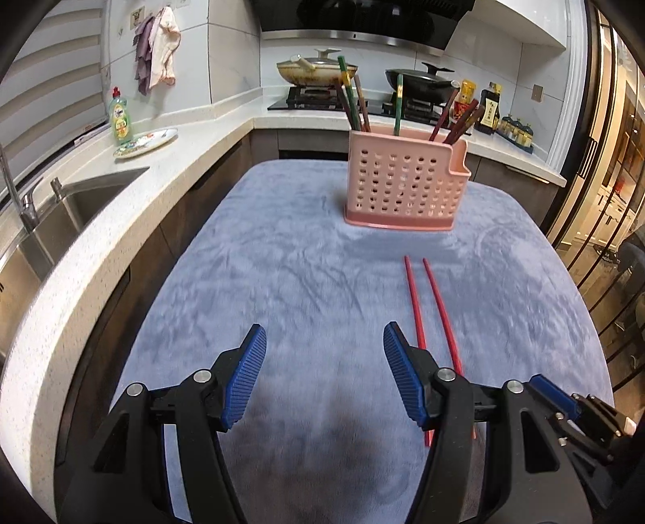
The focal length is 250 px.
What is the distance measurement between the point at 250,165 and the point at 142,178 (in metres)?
0.437

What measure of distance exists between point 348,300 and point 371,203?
6.04 inches

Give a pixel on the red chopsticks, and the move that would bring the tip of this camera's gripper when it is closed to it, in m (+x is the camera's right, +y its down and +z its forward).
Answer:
(415,306), offset (0.104, 0.016, 0.133)

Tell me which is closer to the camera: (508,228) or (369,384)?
(369,384)

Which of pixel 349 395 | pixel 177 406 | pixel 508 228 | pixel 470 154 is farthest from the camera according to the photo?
pixel 470 154

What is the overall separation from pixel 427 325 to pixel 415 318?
16 mm

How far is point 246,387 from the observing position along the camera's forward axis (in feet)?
0.277

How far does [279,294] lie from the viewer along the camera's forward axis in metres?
0.277

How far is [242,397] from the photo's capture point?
0.255 ft

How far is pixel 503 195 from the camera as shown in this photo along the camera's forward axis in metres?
0.501

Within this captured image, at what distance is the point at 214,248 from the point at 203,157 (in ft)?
0.757

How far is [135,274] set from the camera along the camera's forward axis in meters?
0.285

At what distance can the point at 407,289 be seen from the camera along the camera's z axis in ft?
0.936

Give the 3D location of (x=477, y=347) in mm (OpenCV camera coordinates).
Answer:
(171, 95, 225)

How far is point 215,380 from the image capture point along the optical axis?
7.2 cm

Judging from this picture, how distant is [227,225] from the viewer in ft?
1.204

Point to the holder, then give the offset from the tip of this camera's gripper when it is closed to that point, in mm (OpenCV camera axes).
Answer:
[403, 190], offset (112, -134, 193)

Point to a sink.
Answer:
(81, 202)

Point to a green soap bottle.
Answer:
[121, 121]

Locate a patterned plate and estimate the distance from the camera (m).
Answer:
(147, 141), 0.517 m

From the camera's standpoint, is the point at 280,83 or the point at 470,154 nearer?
the point at 470,154

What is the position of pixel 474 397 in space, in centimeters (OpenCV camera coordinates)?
(5.2, 4.6, 6.4)
